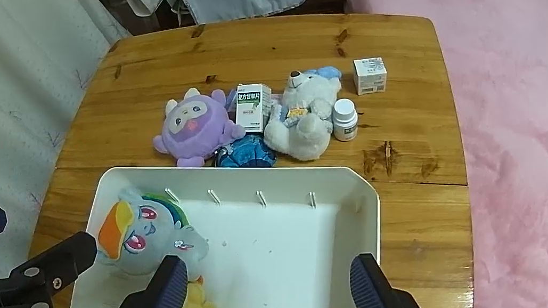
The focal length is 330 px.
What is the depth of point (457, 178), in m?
0.356
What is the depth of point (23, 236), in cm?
51.8
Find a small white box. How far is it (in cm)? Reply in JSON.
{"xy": [369, 75], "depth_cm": 40.1}
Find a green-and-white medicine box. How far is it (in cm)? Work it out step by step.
Location: (253, 107)
Edges: (248, 132), (254, 84)
Span in pixels = √((254 - 248)² + (132 - 84)²) = 48 px
Physical span ≈ 6.1 cm
Depth = focal length · physical span / span in pixels = 330 · 6.1 / 48 = 41.9 cm
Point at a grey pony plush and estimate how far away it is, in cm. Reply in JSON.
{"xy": [153, 236], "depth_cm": 33.8}
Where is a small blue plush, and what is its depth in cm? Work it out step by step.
Location: (245, 153)
Edges: (218, 150), (271, 150)
Span in pixels = 271 - 218 = 53 px
Physical span ≈ 6.5 cm
Depth = focal length · physical span / span in pixels = 330 · 6.5 / 53 = 40.5 cm
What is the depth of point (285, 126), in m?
0.385
